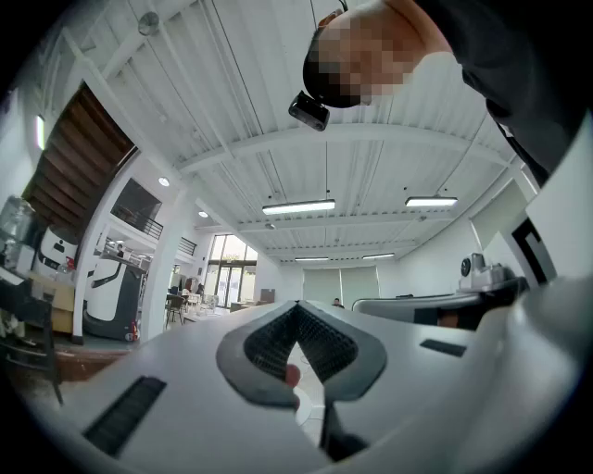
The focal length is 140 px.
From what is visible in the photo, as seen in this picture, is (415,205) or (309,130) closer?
(309,130)

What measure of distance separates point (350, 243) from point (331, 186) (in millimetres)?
2692

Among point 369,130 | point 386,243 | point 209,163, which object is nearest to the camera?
point 369,130

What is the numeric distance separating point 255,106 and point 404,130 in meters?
1.575

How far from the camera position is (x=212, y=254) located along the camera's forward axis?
19.064 ft

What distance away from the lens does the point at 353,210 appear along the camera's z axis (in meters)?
2.691

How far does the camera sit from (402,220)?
2592 mm

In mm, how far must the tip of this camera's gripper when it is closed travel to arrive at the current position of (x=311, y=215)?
2829

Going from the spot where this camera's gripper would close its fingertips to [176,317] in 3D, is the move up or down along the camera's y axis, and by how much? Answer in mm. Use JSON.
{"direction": "down", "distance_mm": 2051}

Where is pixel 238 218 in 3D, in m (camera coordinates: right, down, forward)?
(-1.306, -0.370, 3.039)

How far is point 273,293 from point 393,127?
535.4cm

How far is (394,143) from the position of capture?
1.341 meters

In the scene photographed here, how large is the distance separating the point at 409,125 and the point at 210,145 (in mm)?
2385

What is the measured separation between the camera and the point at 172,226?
5.056ft

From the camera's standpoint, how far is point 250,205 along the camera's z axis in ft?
8.508

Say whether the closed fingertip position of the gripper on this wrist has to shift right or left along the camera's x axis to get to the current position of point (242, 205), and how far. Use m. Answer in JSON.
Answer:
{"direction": "left", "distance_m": 1.068}

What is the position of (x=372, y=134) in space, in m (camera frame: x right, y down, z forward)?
(0.771, -1.003, 1.129)

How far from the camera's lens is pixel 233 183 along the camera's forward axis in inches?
81.74

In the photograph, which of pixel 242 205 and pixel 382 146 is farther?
pixel 242 205

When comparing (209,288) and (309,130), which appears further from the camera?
(209,288)

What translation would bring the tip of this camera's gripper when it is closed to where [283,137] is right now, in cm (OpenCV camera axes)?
(-14.2, -105.0, 115.9)

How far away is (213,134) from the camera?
131.0 cm

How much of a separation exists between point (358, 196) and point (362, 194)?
0.087m

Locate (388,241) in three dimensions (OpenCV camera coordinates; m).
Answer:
(3.025, 0.227, 4.097)

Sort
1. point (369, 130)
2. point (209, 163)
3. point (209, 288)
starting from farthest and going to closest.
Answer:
1. point (209, 288)
2. point (209, 163)
3. point (369, 130)

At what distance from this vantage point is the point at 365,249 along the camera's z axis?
14.097ft

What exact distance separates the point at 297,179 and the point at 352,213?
56.23 inches
